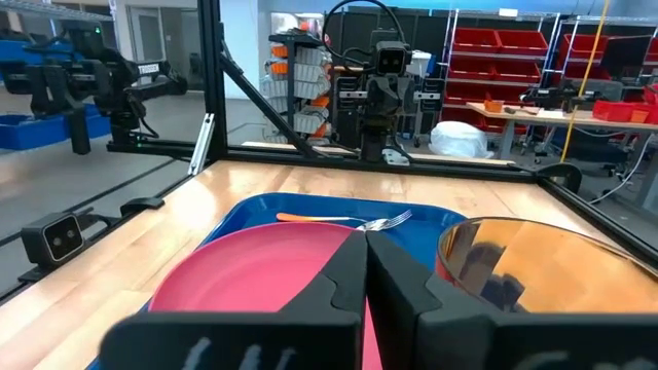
- What's the camera's distance to point 623,42? (Unit: millimeters) Use a full sentence.
- Point 623,42 is at a depth of 3187mm.
- Does point 618,162 lie farther from the camera than point 261,174?
- Yes
- Work out how far point 188,154 is from the camera's viewpoint. (Unit: millimeters) Use a full sentence.
- The camera is separated from point 188,154 by 787mm.
- In this picture, how far from the camera is point 83,350? (Unit: millimeters) Use a full sentence.
- From the look of it, point 83,350 is 266mm from the camera.
- What's the distance to point 259,289 from the camera position? (Unit: millimeters) Use a full sentence.
- The distance from the camera to point 259,289 is 336mm.
- distance camera point 275,285
(Unit: millimeters) Use a full sentence.
- The distance between the camera and point 275,285 comes out to 343mm.
